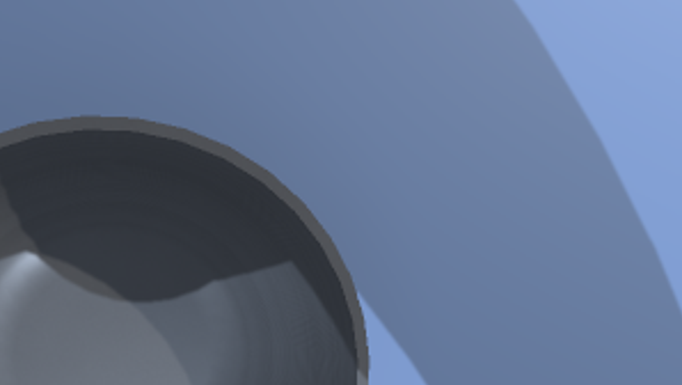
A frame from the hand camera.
**Question:** What is the depth value of the bowl at x=99, y=354? Roughly is fine. Spell it out.
**Answer:** twenty-two centimetres

**Question:** is pixel x=438, y=255 behind pixel x=255, y=186 depth-wise
Yes or no?
**Answer:** yes

**Question:** Length of the straight line joining the bowl at x=99, y=354 and pixel x=616, y=338? Roughly is fine. Spell it out.
**Answer:** sixteen centimetres

**Question:** From this vantage point, how far off is pixel x=554, y=44? Roughly is fine. Spell it out.
**Answer:** twenty-five centimetres

